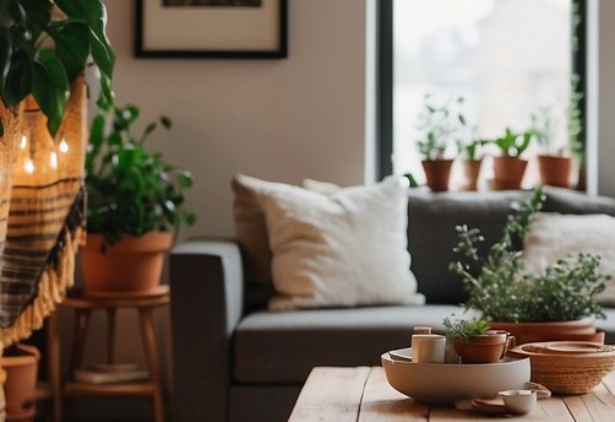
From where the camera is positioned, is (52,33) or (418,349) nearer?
(418,349)

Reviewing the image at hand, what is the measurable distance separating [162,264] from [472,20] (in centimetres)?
155

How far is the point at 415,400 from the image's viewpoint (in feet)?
8.88

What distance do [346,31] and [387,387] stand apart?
2.17m

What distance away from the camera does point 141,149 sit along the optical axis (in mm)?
4449

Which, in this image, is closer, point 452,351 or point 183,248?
point 452,351

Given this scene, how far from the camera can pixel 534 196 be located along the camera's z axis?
4.05 meters

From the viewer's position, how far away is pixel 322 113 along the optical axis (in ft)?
15.9

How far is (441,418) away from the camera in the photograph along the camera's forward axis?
8.30 ft

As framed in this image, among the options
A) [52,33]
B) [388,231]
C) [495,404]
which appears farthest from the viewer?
[388,231]

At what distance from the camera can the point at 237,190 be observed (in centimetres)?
442

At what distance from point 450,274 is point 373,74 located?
95 centimetres

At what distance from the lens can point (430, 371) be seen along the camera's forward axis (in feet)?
8.63

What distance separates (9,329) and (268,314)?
772 millimetres

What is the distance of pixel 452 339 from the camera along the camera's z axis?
2.73 m

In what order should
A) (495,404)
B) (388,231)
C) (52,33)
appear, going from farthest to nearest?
(388,231) > (52,33) > (495,404)

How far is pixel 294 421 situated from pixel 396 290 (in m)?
1.72

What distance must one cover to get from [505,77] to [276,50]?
91cm

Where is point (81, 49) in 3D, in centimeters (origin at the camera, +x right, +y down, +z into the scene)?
(-60, -43, 355)

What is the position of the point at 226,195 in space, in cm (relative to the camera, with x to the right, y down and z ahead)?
(-30, -6, 489)

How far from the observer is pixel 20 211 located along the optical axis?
391cm

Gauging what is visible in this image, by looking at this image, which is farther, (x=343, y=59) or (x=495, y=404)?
(x=343, y=59)

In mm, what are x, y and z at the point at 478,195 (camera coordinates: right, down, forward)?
(605, -54, 4528)
